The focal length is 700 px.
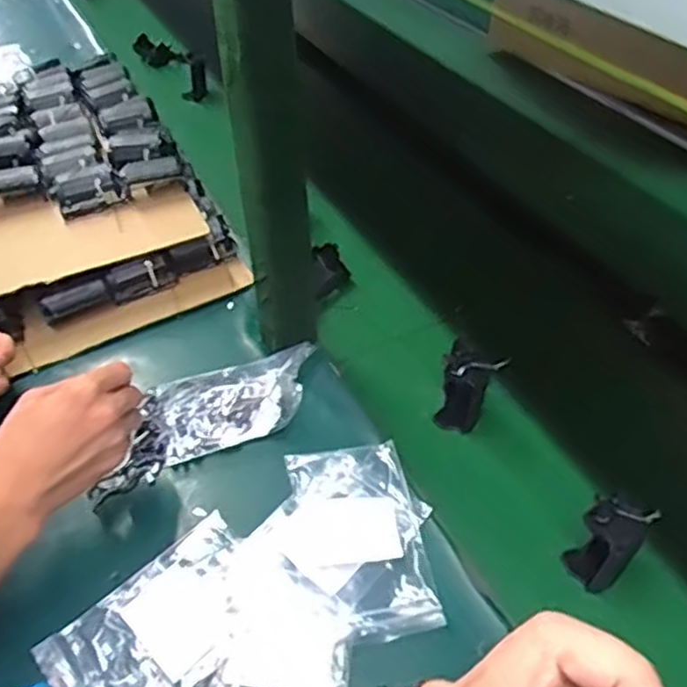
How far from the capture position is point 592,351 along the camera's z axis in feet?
2.392

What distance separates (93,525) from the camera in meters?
0.587

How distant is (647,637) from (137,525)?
0.403 metres

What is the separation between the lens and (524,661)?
236 mm

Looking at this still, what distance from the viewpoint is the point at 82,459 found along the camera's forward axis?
1.677 feet

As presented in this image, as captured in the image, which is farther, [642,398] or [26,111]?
[26,111]

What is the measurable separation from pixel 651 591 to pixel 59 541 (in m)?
0.452

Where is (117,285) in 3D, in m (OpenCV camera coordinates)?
(-0.238, -0.062, 0.743)

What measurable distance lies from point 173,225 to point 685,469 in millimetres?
590

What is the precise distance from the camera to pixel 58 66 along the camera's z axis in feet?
3.146

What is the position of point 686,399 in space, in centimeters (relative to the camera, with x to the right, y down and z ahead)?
(35.0, 5.6, 71.8)

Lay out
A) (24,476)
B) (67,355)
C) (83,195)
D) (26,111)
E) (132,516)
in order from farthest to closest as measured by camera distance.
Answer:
(26,111), (83,195), (67,355), (132,516), (24,476)

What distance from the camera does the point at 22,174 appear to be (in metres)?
0.805

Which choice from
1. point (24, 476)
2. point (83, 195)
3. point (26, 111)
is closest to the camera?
point (24, 476)

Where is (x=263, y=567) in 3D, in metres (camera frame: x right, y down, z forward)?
(-0.059, 0.167, 0.540)

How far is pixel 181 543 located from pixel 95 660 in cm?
9.3

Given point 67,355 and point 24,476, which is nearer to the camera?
point 24,476

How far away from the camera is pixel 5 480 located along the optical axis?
0.492m

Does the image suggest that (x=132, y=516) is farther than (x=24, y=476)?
Yes

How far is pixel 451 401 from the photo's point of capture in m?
0.638

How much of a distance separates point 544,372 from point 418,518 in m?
0.257

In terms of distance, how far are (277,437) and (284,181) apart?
22.3 cm

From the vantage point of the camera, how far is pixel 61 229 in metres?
0.762
